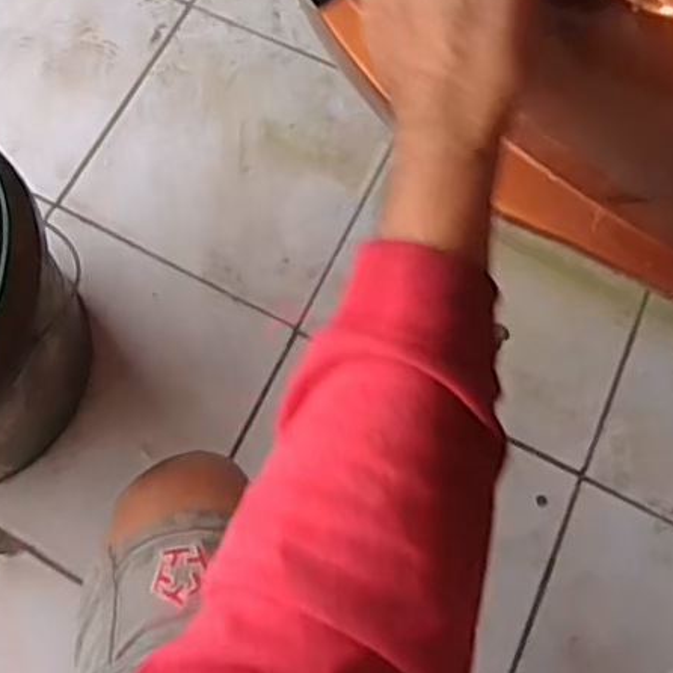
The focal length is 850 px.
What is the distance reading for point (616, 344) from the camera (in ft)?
2.946

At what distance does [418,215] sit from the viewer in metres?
0.346

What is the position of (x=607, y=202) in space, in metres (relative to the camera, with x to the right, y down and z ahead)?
(0.159, -0.082, 0.509)

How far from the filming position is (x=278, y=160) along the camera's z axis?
0.945 meters

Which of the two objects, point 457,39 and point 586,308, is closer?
point 457,39

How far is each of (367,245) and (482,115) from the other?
0.236 ft

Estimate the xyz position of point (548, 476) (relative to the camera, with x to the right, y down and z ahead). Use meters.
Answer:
(0.197, 0.122, 0.864)

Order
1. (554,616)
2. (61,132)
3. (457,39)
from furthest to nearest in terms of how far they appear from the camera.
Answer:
(61,132)
(554,616)
(457,39)

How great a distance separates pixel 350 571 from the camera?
33.1 centimetres

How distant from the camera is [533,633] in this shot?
82.9 centimetres

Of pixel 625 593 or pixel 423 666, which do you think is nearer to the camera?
pixel 423 666

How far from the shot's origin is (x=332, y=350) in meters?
0.353

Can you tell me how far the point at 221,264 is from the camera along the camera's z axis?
0.905 meters

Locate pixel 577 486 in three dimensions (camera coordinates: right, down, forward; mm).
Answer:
(224, 131, 866)

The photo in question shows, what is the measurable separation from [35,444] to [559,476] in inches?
19.72

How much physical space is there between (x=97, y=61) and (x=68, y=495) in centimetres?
48.7

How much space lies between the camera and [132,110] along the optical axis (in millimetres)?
942

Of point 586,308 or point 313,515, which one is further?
point 586,308

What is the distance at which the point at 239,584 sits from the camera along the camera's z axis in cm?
33.8

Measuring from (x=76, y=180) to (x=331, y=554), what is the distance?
699mm

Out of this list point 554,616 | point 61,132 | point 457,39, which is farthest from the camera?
point 61,132

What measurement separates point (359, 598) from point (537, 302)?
2.007 ft
